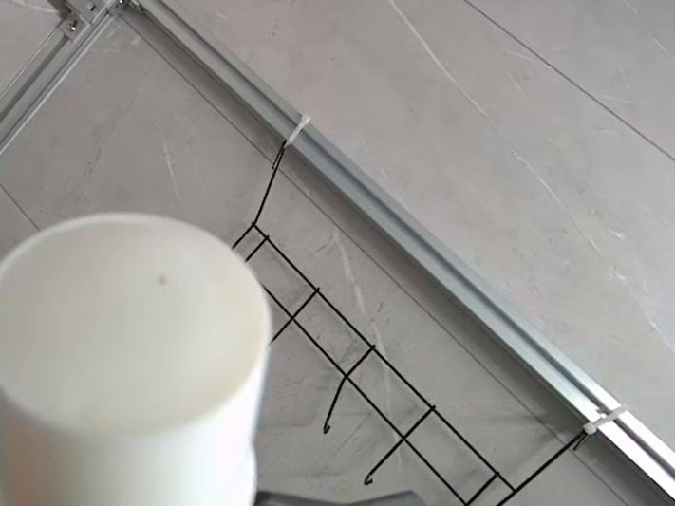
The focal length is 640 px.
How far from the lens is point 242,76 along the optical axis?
70.2cm

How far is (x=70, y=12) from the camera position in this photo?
2.244 feet

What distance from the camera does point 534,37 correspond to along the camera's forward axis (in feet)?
2.410

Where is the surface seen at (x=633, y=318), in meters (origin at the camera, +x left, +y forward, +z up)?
(-0.255, 0.728, -0.051)

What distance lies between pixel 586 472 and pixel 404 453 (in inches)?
6.08

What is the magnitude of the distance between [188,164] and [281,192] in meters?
0.111

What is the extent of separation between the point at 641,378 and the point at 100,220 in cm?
73.7

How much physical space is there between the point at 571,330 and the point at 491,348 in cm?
7.2

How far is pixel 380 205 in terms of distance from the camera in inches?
27.79

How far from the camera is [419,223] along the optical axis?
70.7 cm

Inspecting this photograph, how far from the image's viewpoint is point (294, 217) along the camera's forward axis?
2.382 ft

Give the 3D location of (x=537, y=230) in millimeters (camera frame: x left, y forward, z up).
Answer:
(-181, 731, 26)

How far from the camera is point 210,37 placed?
70.5 cm

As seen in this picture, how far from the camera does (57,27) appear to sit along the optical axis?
2.273 ft

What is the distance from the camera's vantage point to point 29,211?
0.724m

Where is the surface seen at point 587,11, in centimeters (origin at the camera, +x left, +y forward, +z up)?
(-23.3, 73.5, 23.0)

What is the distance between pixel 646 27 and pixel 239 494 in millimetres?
774
